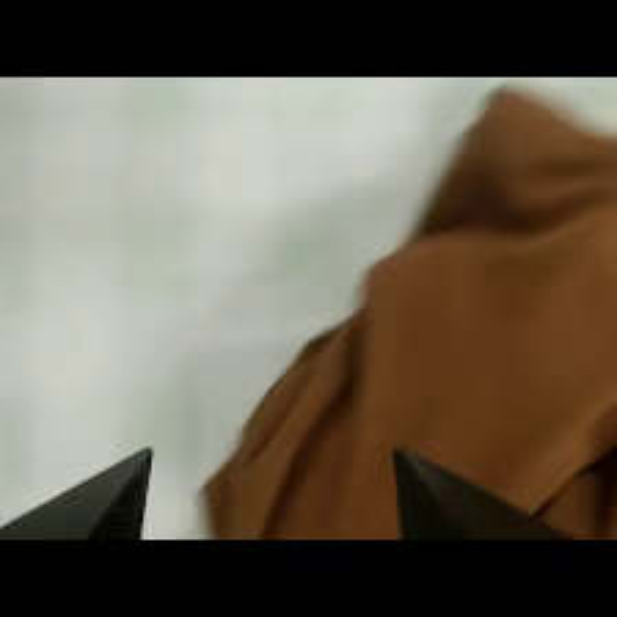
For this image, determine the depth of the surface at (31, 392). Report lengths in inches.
11.8
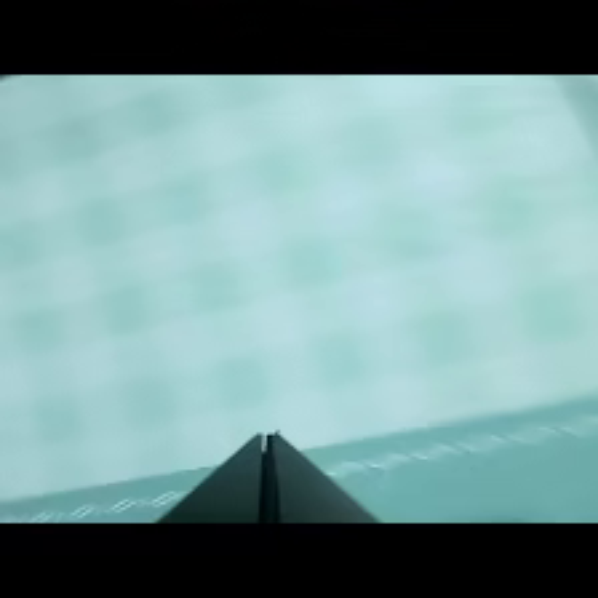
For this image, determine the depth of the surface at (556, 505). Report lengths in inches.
17.2
